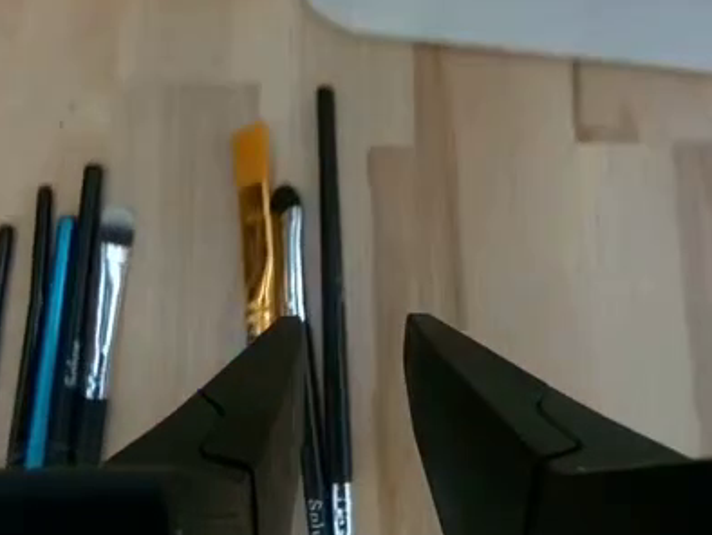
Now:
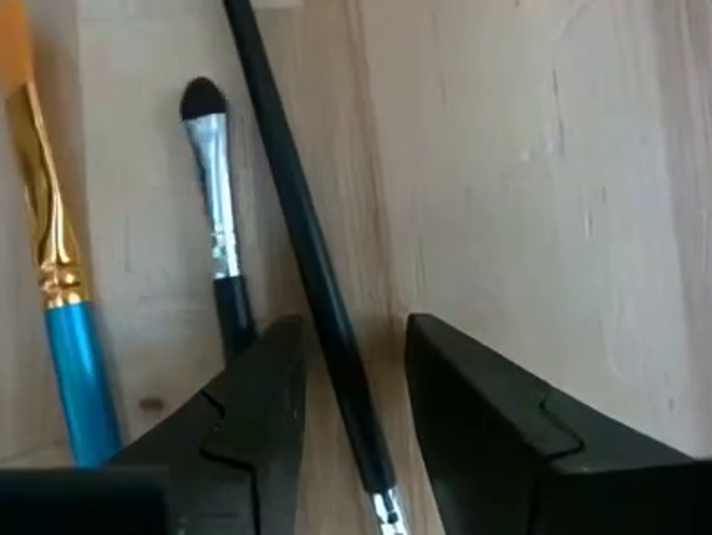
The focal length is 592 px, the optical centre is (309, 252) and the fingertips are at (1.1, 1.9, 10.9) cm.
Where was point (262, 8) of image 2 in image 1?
[380, 143]
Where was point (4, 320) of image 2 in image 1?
[207, 338]
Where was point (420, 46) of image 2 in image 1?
[496, 178]
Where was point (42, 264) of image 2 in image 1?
[250, 303]
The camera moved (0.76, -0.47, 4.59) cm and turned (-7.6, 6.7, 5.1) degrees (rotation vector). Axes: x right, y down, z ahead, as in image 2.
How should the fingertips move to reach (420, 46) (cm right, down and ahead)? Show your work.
Match in image 1: (496, 178)
Lens distortion: small
Without the rotation = (496, 178) rotated by (7.6, -6.7, -5.1) degrees = (416, 86)
Parallax in y = 86 - 46 = 40 px
Pixels from centre = 86 - 252 = -166 px
Depth = (focal length × move down - pixels from centre × move ahead) / parallax = (592 × (-0.47) - (-166) × 4.59) / 40 = (-278.24 - (-761.94)) / 40 = 483.7 / 40 = 12.1 cm
Right of the camera = (x - centre x) × depth / focal length = (420 - 309) × 12.1 / 592 = 2.3 cm
Down from the camera = (y - centre y) × depth / focal length = (46 - 252) × 12.1 / 592 = -4.2 cm
From the fingertips = (right, down, depth) - fingertips = (2.3, -4.2, 12.1) - (1.1, 1.9, 10.9) = (1.2, -6.1, 1.2) cm
Is that point where the fingertips would close? no
